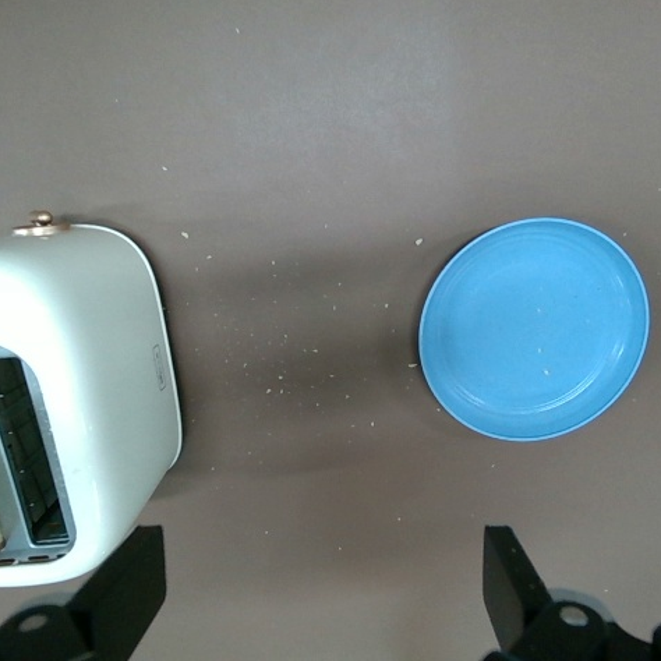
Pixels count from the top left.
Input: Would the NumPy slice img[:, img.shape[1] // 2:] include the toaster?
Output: no
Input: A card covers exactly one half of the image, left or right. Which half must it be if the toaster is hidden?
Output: left
